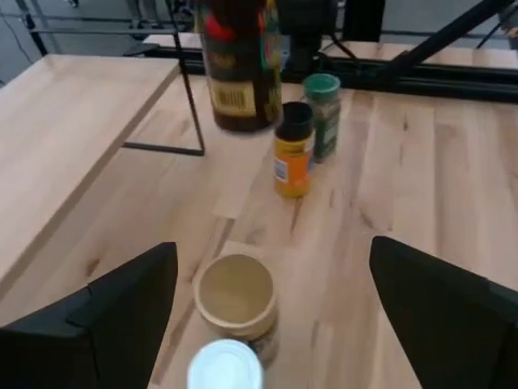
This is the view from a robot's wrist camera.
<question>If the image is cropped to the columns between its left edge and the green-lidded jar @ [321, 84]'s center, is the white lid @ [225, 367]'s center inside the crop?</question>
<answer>yes</answer>
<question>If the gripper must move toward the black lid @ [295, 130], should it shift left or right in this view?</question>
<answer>right</answer>
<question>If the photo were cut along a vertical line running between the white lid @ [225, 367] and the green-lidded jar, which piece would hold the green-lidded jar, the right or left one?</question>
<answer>right</answer>
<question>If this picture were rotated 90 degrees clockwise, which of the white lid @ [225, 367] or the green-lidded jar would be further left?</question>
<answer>the white lid</answer>
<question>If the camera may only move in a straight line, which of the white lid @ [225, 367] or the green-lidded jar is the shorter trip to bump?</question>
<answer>the white lid</answer>
